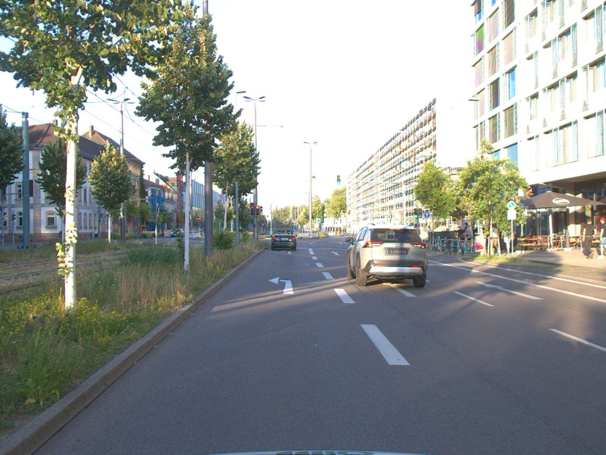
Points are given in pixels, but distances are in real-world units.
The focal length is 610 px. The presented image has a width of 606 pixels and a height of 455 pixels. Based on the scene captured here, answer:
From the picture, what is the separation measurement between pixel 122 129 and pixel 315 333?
49.0 metres

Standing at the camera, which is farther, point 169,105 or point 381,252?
point 169,105

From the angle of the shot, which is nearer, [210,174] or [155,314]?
[155,314]

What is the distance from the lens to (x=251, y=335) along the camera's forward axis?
880 centimetres

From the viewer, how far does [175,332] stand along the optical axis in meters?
8.86

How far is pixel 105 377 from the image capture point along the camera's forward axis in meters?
5.79

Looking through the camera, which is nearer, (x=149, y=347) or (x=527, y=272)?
(x=149, y=347)

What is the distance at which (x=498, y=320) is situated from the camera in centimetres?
1080

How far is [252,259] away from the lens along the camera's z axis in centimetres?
2853

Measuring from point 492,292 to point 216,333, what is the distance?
929 centimetres

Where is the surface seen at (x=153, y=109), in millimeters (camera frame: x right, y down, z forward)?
(-4367, -3268, 17716)

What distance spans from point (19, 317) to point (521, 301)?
1038cm

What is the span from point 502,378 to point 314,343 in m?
2.65

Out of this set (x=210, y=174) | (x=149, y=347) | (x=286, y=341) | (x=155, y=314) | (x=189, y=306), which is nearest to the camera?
(x=149, y=347)

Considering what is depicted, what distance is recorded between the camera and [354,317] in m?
10.9

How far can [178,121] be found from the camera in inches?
700

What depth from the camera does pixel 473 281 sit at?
62.4 ft

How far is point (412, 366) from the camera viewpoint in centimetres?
702

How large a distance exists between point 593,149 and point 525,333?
31.0 m

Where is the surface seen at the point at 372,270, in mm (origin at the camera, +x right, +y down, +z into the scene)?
(1747, 1025, 15538)

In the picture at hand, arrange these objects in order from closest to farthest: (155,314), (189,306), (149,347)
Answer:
(149,347)
(155,314)
(189,306)

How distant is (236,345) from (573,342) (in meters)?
4.77

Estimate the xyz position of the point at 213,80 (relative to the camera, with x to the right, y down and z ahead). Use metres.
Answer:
(-2.61, -4.06, 17.66)
